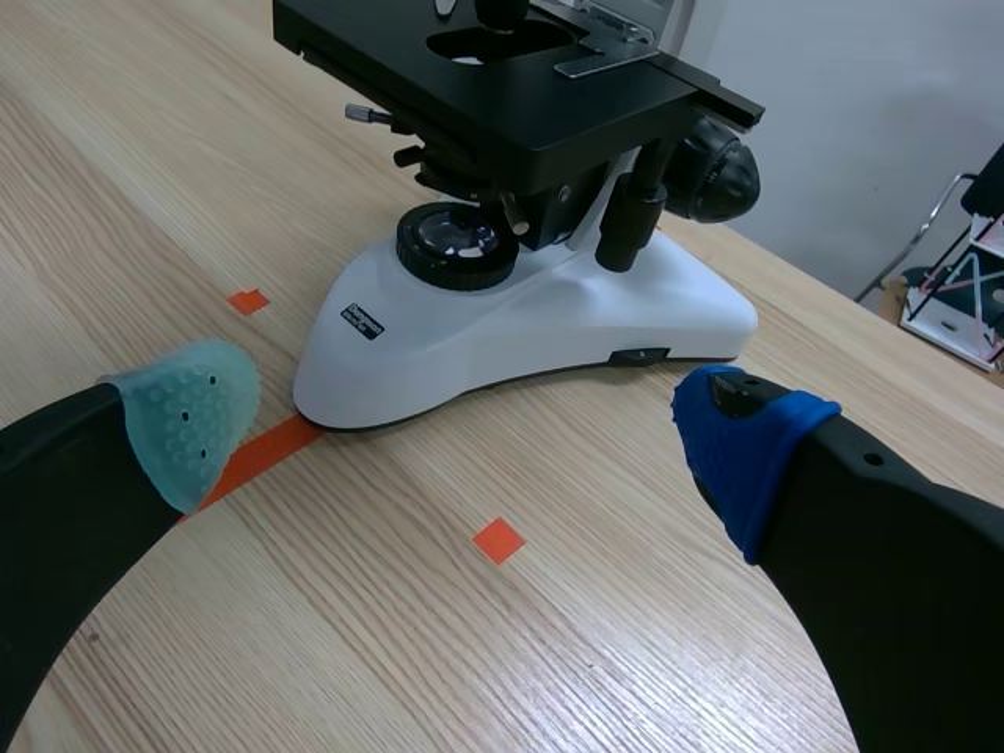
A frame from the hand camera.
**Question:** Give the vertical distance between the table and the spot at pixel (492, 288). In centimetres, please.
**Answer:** 7

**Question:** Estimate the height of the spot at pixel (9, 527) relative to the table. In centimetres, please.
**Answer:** 20

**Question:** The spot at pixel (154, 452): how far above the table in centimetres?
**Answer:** 19

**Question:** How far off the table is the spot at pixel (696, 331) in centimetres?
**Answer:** 3

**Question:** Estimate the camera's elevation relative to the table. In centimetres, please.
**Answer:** 28

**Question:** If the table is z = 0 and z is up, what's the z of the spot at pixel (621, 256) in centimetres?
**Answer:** 9

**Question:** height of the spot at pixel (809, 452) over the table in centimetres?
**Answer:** 21

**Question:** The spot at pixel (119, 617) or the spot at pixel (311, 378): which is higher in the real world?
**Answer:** spot at pixel (311, 378)

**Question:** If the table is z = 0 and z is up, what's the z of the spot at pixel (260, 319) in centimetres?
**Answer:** 0

